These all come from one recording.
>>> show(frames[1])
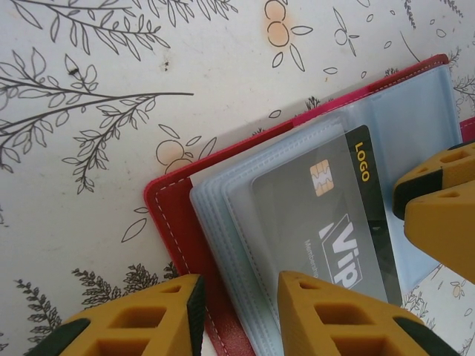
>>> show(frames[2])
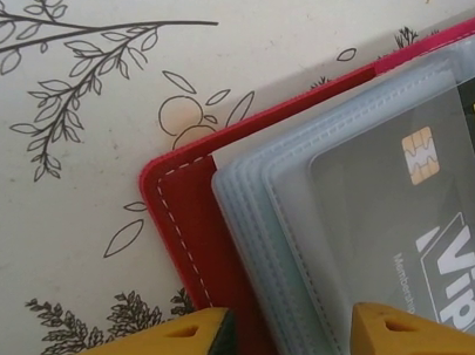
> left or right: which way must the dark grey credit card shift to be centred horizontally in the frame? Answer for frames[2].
Left
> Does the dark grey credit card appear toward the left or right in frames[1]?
Right
